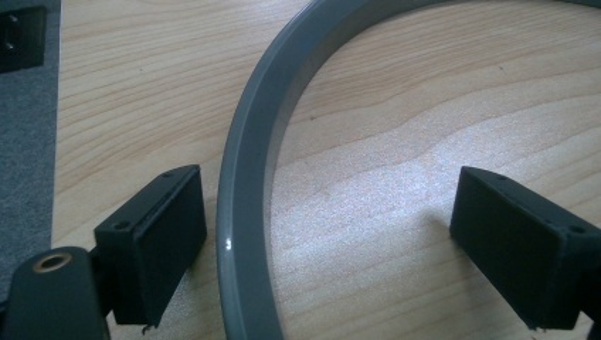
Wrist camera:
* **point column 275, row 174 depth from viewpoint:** 112 millimetres
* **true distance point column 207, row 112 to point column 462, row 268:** 108 millimetres
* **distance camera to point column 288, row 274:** 96 millimetres
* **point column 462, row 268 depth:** 97 millimetres
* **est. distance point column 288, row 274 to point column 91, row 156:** 86 millimetres
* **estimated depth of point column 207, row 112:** 124 millimetres
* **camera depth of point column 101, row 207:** 106 millimetres
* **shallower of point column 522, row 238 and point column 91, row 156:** point column 522, row 238
